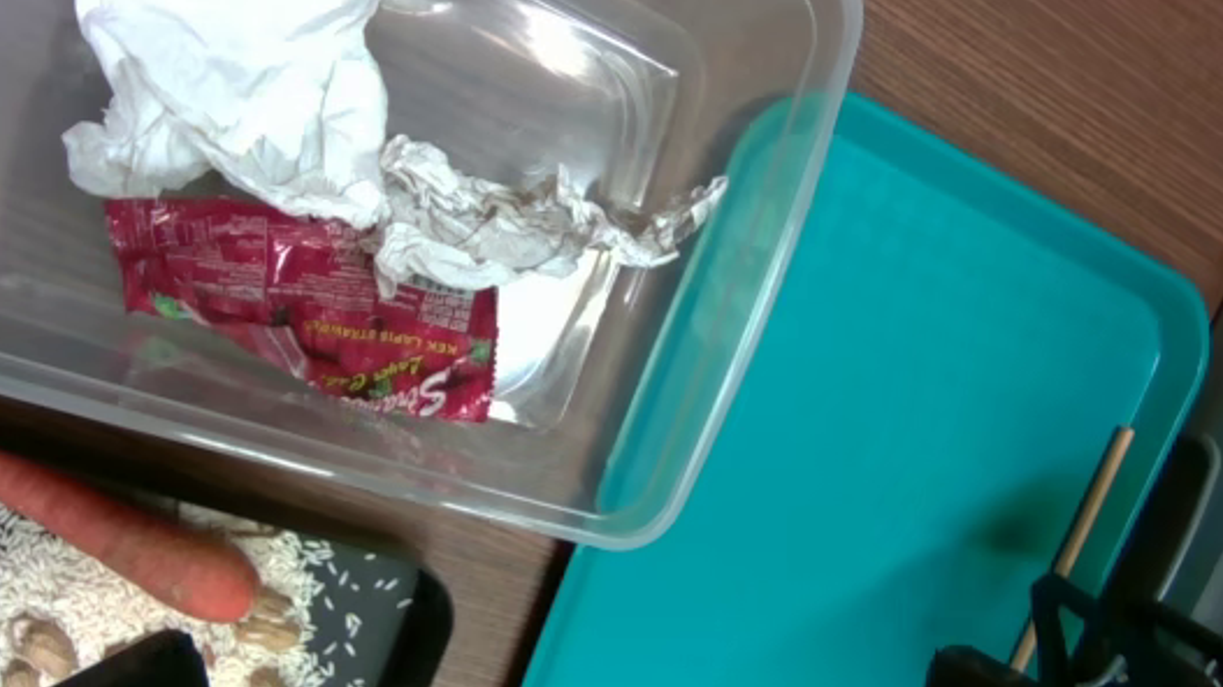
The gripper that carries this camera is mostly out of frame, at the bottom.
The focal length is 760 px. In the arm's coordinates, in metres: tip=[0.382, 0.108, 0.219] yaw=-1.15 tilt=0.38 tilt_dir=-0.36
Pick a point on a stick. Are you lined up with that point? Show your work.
Stick: at (1103, 481)
Going straight down, the gripper lands at: (424, 408)
Offset right in the picture ≈ 0.368 m
Offset up in the picture ≈ -0.062 m
Picture right, in the arm's axes = (cos(yaw), sin(yaw)) = (cos(-1.15), sin(-1.15)) = (0.408, -0.913)
Picture up, in the arm's axes = (-sin(yaw), cos(yaw)) = (0.913, 0.408)
Move = offset right × picture right + offset up × picture up = 0.368 × (0.408, -0.913) + (-0.062) × (0.913, 0.408) = (0.094, -0.361) m
New position = tip + move = (0.382, 0.108) + (0.094, -0.361) = (0.476, -0.253) m
Distance to move = √(0.094² + (-0.361)²) = 0.373 m
Lined up (within 0.02 m)? 0.373 ≥ 0.02, so no
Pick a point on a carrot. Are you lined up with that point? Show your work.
Carrot: at (184, 565)
Going straight down, the gripper lands at: (424, 408)
Offset right in the picture ≈ -0.085 m
Offset up in the picture ≈ -0.057 m
Picture right, in the arm's axes = (cos(yaw), sin(yaw)) = (cos(-1.15), sin(-1.15)) = (0.408, -0.913)
Picture up, in the arm's axes = (-sin(yaw), cos(yaw)) = (0.913, 0.408)
Move = offset right × picture right + offset up × picture up = -0.085 × (0.408, -0.913) + (-0.057) × (0.913, 0.408) = (-0.087, 0.054) m
New position = tip + move = (0.382, 0.108) + (-0.087, 0.054) = (0.295, 0.162) m
Distance to move = √((-0.087)² + 0.054²) = 0.102 m
Lined up (within 0.02 m)? 0.102 ≥ 0.02, so no
